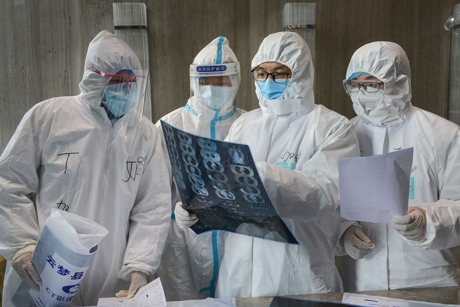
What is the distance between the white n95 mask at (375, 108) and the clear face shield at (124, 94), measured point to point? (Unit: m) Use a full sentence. The 3D distance between the white n95 mask at (375, 108) and the clear face shield at (124, 94) comes to 0.81 meters.
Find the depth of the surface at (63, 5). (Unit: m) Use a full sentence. The camera sees the surface at (63, 5) at a depth of 2.20 meters.
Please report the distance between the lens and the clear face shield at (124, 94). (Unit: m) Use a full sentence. From where the picture was taken, the clear face shield at (124, 94) is about 1.55 meters away.
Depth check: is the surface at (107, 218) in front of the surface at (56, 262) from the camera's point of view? No
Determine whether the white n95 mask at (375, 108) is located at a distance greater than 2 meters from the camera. No
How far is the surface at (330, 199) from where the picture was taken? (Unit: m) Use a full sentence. The surface at (330, 199) sits 1.39 meters from the camera.
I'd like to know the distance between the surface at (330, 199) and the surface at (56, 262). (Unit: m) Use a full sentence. From the surface at (330, 199) to the surface at (56, 262) it is 0.73 meters.
